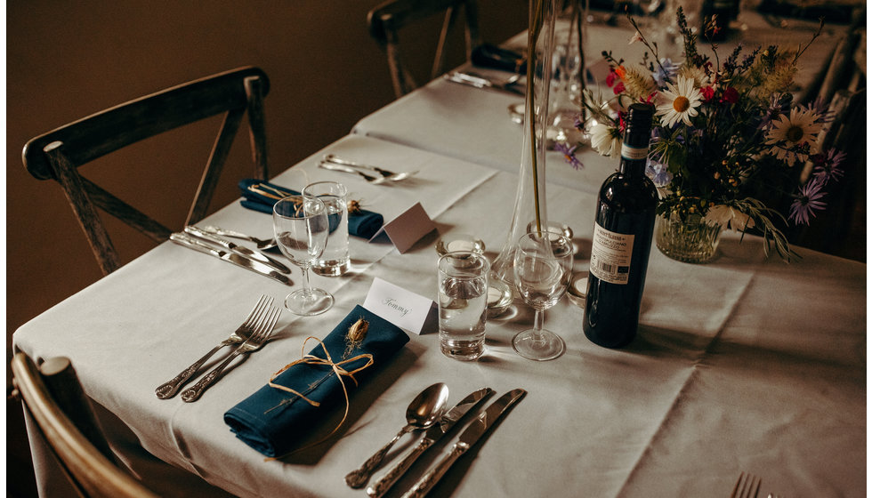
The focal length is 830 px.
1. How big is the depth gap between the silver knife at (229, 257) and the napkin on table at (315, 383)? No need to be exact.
10 inches
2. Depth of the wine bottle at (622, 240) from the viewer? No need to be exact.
35 inches
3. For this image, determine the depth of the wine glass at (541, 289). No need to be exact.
36 inches
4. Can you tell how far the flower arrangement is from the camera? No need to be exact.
39 inches
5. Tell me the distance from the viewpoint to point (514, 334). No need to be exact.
40 inches
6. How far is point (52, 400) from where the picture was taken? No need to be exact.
29 inches
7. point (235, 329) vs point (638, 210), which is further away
point (235, 329)
